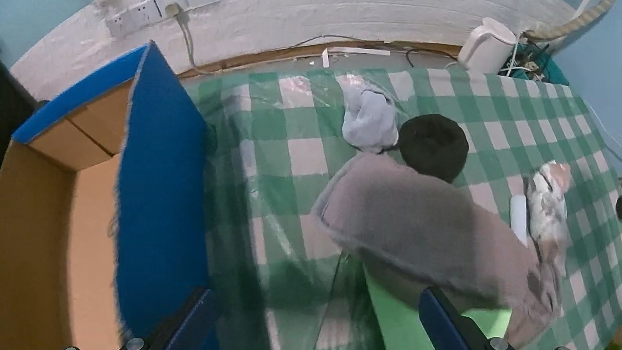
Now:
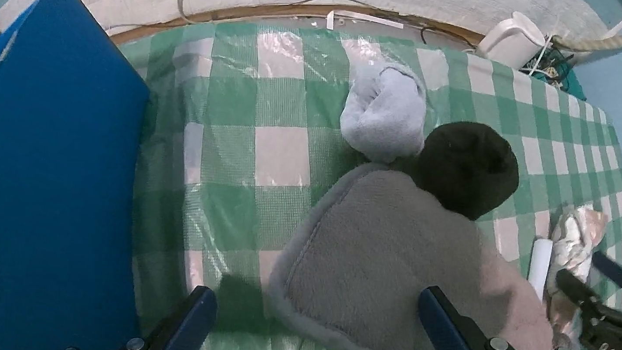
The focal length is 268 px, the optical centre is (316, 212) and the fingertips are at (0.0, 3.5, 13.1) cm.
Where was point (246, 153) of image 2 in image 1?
[284, 155]
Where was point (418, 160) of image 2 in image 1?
[397, 146]
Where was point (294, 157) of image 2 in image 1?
[315, 156]
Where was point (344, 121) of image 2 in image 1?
[344, 129]
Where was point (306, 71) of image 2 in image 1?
[315, 101]
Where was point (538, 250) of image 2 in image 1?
[514, 205]
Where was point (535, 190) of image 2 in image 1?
[504, 161]
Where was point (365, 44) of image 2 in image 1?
[351, 77]
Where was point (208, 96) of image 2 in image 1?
[252, 122]
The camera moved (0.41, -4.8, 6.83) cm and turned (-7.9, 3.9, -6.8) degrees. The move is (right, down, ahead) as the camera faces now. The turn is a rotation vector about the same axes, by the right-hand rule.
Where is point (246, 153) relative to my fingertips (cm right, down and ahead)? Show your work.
Same point in image 1: (284, 155)
Lens distortion: small
Without the rotation = (284, 155) rotated by (7.9, -3.9, 6.8) degrees = (273, 109)
Shift in y = 109 - 153 = -44 px
Pixels from centre = 109 - 212 = -103 px
Depth = (focal length · move down - pixels from centre · move ahead) / shift = (268 · (-4.8) - (-103) · 6.83) / (-44) = (-1286.4 - (-703.49)) / (-44) = -582.91 / (-44) = 13.2 cm
Right of the camera ≈ -3.6 cm
Down from the camera ≈ -3.1 cm
Offset = (right, down, depth) - fingertips = (-3.6, -3.1, 13.2) - (0.0, 3.5, 13.1) = (-3.6, -6.6, 0.1) cm
Between the fingers? no
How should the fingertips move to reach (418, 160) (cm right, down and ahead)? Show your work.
Same point in image 1: (397, 146)
Lens distortion: small
Without the rotation = (397, 146) rotated by (7.9, -3.9, 6.8) degrees = (390, 116)
Shift in y = 116 - 160 = -44 px
Pixels from centre = 116 - 212 = -96 px
Depth = (focal length · move down - pixels from centre · move ahead) / shift = (268 · (-4.8) - (-96) · 6.83) / (-44) = (-1286.4 - (-655.68)) / (-44) = -630.72 / (-44) = 14.3 cm
Right of the camera ≈ 5.9 cm
Down from the camera ≈ -3.0 cm
Offset = (right, down, depth) - fingertips = (5.9, -3.0, 14.3) - (0.0, 3.5, 13.1) = (5.9, -6.5, 1.2) cm
Between the fingers? no
